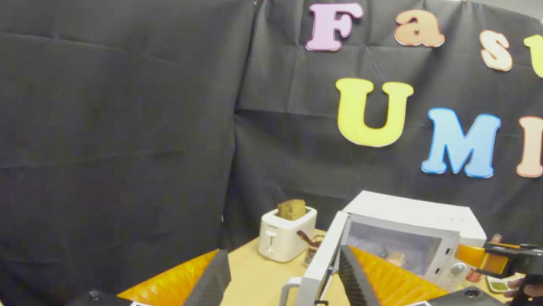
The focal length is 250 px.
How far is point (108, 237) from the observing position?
67.3cm

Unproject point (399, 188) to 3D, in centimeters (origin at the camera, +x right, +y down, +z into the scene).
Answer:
(53.3, 17.6, 91.8)

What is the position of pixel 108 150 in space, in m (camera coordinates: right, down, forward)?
(-0.538, -0.003, 0.676)

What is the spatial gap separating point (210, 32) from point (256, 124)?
540mm

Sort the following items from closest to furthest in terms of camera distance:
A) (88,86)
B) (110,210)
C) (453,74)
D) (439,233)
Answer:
1. (439,233)
2. (88,86)
3. (110,210)
4. (453,74)

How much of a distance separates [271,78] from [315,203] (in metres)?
0.71

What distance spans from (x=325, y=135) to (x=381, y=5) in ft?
2.72

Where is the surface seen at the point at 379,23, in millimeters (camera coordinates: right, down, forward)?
(515, -707, 934)

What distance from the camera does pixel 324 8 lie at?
3.443 ft

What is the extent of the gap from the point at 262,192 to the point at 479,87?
3.804ft

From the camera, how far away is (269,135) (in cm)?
112.3

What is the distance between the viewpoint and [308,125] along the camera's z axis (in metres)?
1.06

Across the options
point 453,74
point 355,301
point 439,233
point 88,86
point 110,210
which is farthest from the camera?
point 453,74

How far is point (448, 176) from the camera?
827mm

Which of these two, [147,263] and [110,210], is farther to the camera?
[147,263]

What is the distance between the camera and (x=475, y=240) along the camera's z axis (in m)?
0.41

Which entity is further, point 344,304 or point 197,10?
point 197,10

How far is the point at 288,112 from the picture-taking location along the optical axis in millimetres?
1096

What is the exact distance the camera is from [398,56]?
904mm

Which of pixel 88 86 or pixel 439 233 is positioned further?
pixel 88 86

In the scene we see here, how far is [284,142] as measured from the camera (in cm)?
109.9

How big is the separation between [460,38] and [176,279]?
130.8 centimetres

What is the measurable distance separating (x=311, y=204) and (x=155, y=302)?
1.02m
